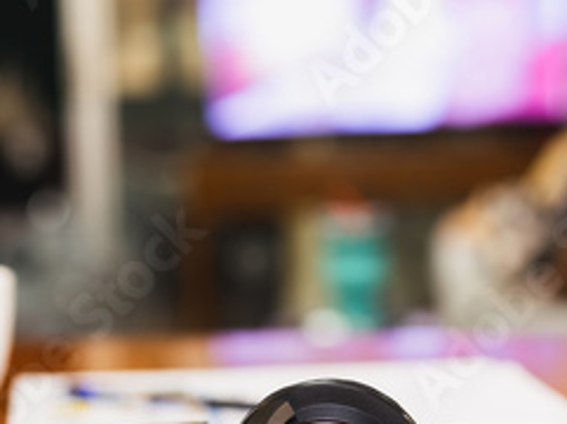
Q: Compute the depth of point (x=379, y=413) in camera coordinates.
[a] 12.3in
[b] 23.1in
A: [b] 23.1in
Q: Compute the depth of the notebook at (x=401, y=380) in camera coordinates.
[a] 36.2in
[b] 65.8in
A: [a] 36.2in
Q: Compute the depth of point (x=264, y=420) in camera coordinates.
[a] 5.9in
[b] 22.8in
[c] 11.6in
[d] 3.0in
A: [b] 22.8in
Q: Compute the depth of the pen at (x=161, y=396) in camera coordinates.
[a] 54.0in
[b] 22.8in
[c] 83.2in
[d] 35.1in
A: [d] 35.1in
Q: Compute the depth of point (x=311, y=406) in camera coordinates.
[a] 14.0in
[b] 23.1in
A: [b] 23.1in
